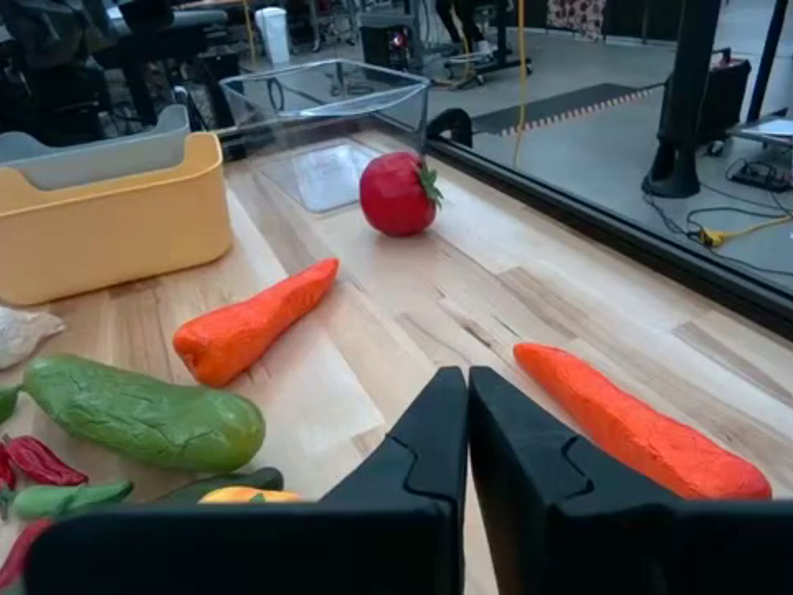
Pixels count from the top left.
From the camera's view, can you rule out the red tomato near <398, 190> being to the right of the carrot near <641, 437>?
yes
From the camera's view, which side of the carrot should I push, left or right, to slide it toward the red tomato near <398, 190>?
right
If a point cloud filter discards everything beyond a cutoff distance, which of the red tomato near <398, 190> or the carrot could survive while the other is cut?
the carrot
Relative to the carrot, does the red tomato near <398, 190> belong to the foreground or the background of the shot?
the background
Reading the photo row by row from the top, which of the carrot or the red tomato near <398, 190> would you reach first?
the red tomato
